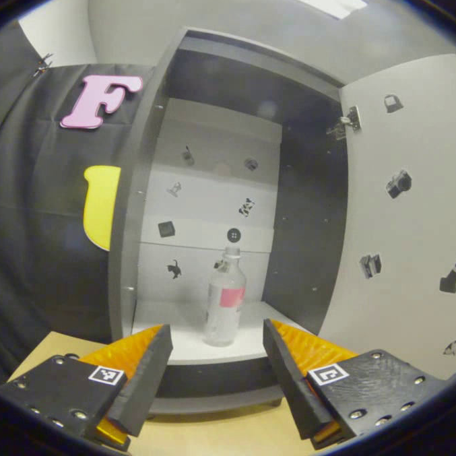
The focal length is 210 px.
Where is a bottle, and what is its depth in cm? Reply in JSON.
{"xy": [228, 278], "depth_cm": 32.7}
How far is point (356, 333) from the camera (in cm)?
25.0
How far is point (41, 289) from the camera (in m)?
0.53
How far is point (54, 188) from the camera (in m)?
0.58
